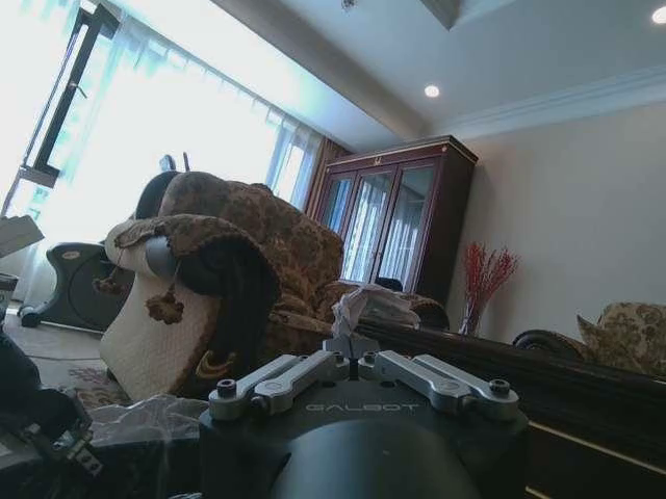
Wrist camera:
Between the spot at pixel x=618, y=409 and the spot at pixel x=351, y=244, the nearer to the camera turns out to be the spot at pixel x=618, y=409.
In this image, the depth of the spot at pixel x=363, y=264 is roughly 3.6 m.
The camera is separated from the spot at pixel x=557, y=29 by 2.5 m.
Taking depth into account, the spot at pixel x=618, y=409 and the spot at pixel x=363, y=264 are 3.0 m apart.
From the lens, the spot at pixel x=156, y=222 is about 1.2 m away.
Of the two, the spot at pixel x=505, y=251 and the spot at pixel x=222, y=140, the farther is the spot at pixel x=222, y=140.
